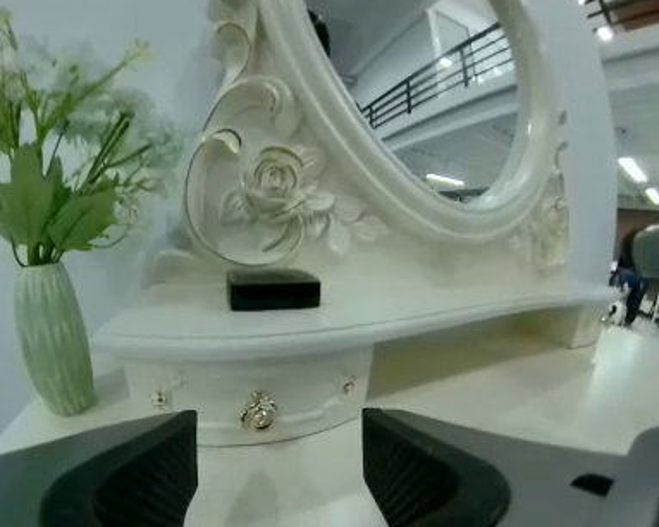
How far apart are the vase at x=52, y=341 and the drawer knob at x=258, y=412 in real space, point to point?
That's roughly 15.0 cm.
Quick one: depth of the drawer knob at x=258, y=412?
Somewhere near 13.4 cm.
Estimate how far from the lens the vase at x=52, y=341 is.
It's about 10.8 cm away.
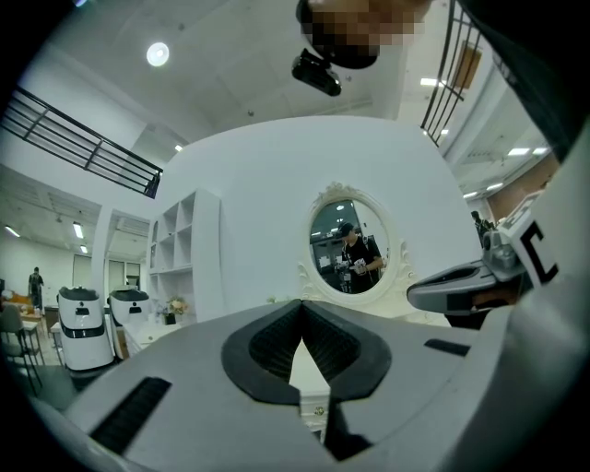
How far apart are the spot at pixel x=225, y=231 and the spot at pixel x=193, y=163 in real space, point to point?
That's roughly 140.4 cm.
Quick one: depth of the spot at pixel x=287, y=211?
Somewhere near 89.9 cm.
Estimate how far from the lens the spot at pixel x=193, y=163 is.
It's about 156.7 cm away.
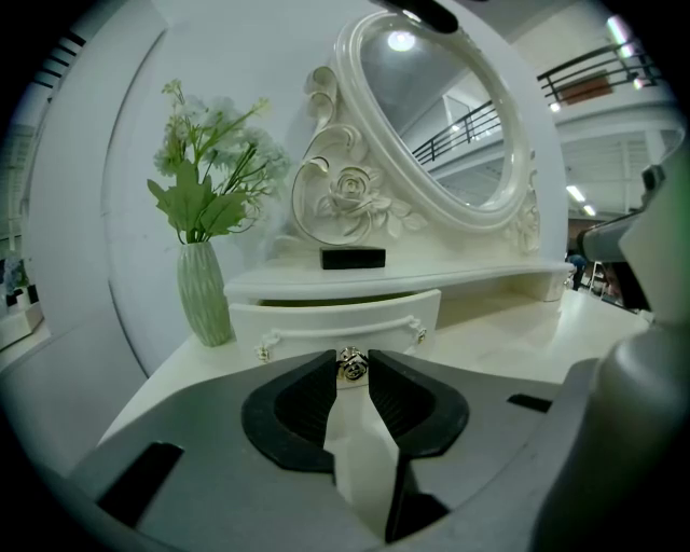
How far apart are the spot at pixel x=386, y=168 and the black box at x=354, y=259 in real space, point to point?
That's roughly 16.2 cm.
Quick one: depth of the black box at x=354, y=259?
Somewhere near 14.6 cm.
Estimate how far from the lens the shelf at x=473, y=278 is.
It's about 14.3 cm away.
